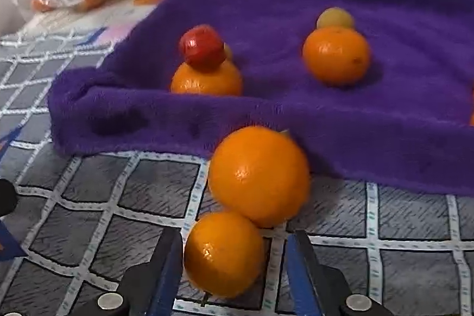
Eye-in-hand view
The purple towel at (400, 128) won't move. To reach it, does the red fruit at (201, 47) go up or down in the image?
down

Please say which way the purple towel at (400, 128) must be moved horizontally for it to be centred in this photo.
left

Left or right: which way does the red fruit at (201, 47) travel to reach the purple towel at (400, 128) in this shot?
right

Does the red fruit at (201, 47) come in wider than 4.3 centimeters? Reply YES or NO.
NO

